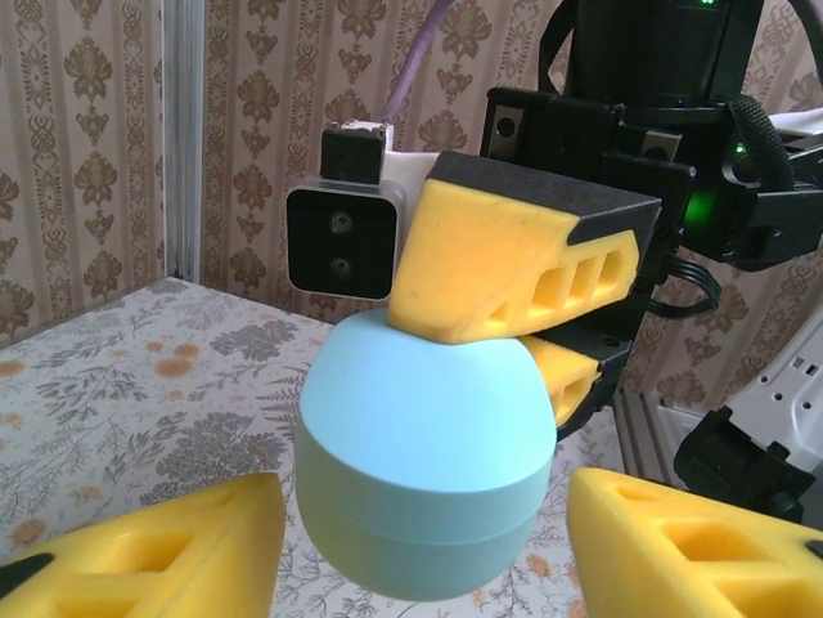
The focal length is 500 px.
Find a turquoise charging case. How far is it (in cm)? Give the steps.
Pixel: (427, 440)
Endpoints: (296, 432), (547, 489)
Span in pixels = sqrt((547 - 296)**2 + (489 - 432)**2) = 257 px
Real span ~ 3.7 cm
Distance from the camera = focal length * real span / span in pixels = 500 * 3.7 / 257 = 7.2 cm
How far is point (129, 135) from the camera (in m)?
0.696
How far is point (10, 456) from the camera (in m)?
0.427
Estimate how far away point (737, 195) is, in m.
0.214
